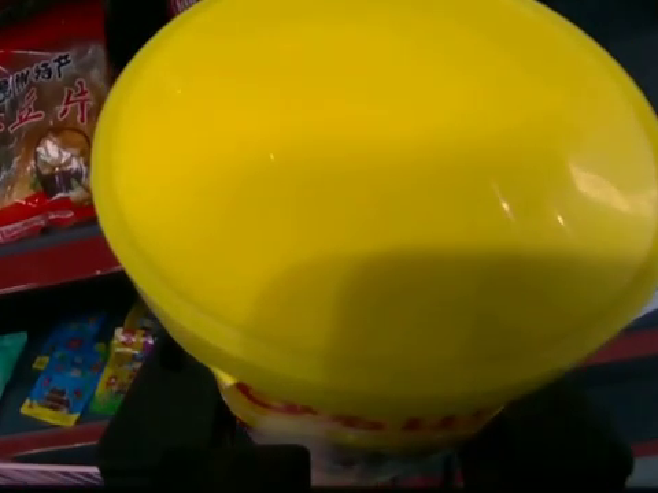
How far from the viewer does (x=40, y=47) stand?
0.496 m

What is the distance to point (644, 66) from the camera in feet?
1.545

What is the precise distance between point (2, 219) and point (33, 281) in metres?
0.076

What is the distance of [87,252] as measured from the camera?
0.451m

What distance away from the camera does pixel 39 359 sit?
2.896ft

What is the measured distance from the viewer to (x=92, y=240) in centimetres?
44.8

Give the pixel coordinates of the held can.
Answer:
(384, 206)

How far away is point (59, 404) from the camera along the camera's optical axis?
789 mm

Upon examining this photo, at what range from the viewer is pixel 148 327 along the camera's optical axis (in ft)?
2.770

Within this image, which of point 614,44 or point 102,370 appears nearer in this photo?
point 614,44

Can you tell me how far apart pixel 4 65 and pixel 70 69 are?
8.5 cm

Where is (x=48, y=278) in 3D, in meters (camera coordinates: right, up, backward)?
(-0.300, -0.035, -0.459)

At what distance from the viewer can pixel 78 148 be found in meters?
0.452

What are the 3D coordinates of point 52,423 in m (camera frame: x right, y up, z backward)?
(-0.516, -0.333, -0.794)

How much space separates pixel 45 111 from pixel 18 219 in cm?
12.1

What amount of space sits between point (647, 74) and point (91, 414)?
935 mm
